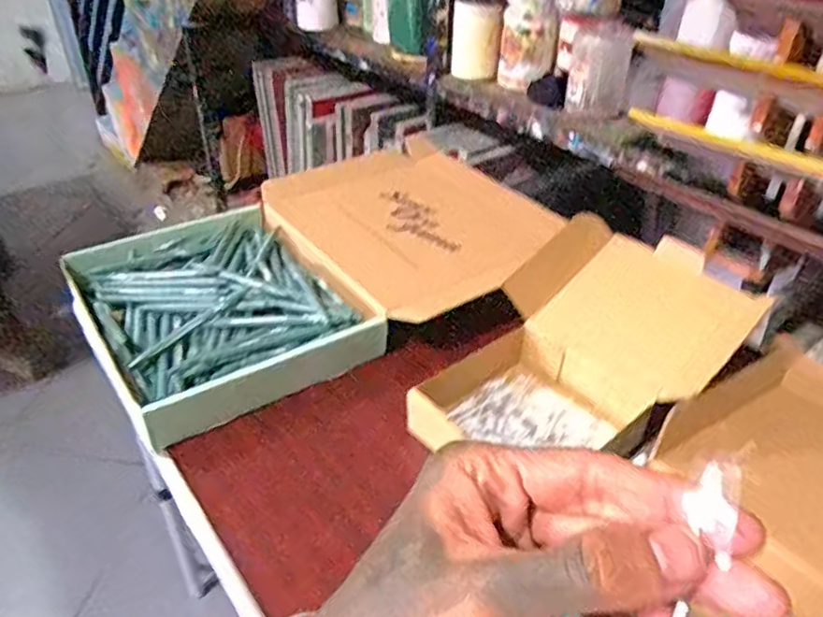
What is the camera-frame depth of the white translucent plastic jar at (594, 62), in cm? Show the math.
Edge pixels: (608, 20), (596, 117)
Physical span across the view ~ 16.5 cm
Span in the image = sqrt((608 - 596)**2 + (117 - 20)**2) = 98 px
Focal length ~ 640 px
Distance from the camera = focal length * physical span / span in the image = 640 * 16.5 / 98 = 107.8 cm
